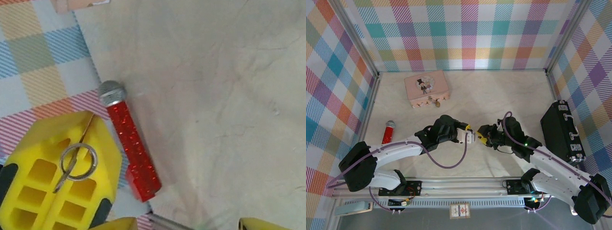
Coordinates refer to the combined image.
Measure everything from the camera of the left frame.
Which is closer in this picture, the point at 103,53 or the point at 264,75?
the point at 264,75

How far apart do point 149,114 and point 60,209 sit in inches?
15.08

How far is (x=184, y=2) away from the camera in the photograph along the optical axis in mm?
313

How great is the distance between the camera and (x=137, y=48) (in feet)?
1.538

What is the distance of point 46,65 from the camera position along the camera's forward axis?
0.778m

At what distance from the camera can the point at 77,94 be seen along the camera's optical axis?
0.787m

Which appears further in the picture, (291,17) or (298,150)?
(298,150)

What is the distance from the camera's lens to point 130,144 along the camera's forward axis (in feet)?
1.905

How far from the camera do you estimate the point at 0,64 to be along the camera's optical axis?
746 millimetres

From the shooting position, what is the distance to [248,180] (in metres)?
0.314

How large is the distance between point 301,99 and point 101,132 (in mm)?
154

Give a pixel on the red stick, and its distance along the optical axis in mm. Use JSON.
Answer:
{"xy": [131, 149], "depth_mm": 581}

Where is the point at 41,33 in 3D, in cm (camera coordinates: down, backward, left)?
(-20.4, -78.8, 27.9)

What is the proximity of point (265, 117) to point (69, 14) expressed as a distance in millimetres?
699

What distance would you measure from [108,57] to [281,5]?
44.5 centimetres

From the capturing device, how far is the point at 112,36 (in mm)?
549

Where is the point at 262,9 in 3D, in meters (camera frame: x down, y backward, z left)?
(-0.080, -0.221, -0.084)

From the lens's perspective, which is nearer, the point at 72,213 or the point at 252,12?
the point at 72,213
